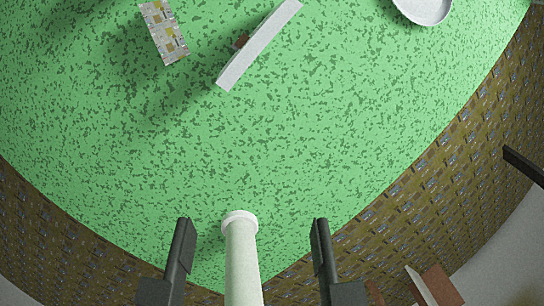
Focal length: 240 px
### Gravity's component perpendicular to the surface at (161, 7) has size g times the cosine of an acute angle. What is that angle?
60°.

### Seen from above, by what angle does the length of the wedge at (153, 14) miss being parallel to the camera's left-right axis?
69°.

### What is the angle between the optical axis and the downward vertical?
29°.

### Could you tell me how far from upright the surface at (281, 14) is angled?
90°.

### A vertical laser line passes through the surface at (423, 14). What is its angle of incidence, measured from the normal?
2°.

